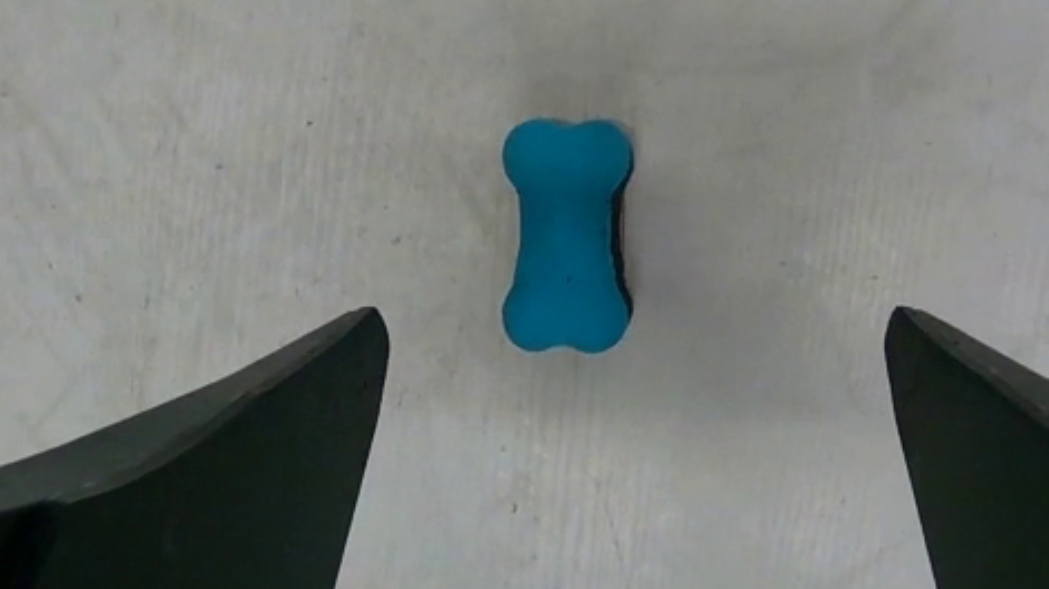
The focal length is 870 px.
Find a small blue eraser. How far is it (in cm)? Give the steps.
Location: (565, 167)
Edges: (565, 345), (568, 123)
Size in the image = sqrt((568 - 565)^2 + (345 - 123)^2) = 222 px
Physical size: about 7.0 cm
Depth = focal length * physical size / size in the image = 870 * 7.0 / 222 = 27.4 cm
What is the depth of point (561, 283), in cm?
27.4
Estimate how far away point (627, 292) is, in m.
0.292
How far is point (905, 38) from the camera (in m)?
0.286
